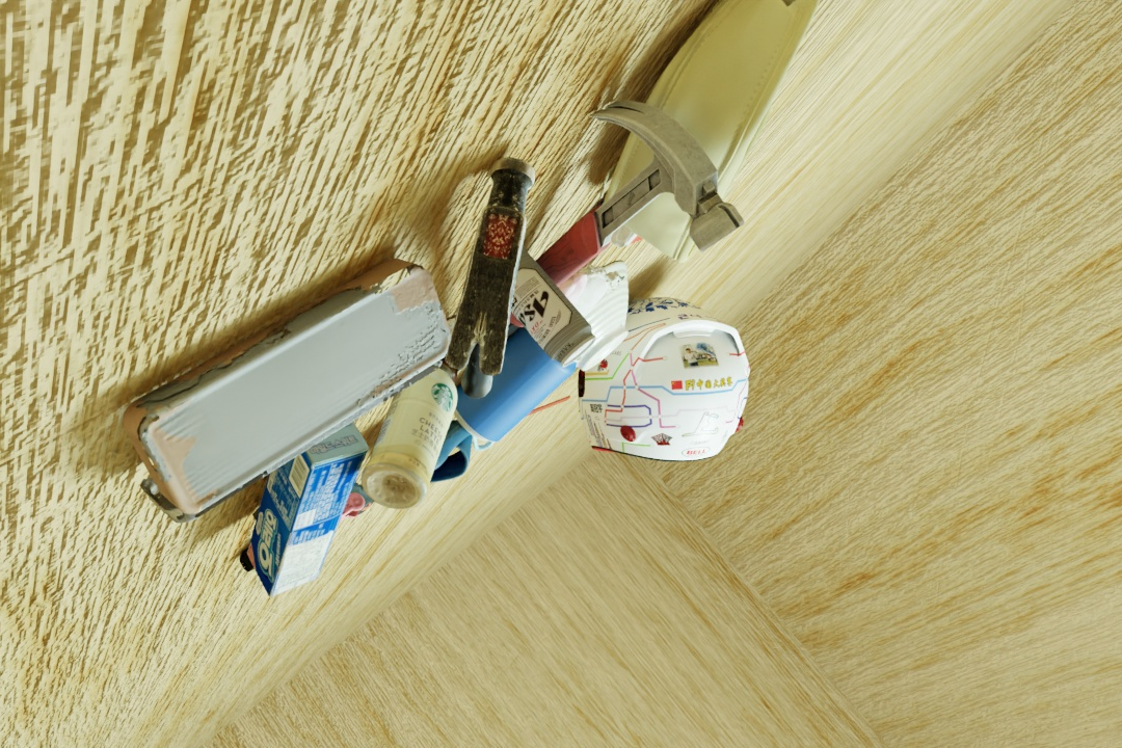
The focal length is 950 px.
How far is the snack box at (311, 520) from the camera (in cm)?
84.9
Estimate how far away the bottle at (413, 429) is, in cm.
83.3
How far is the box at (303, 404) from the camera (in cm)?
63.3
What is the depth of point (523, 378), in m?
1.046
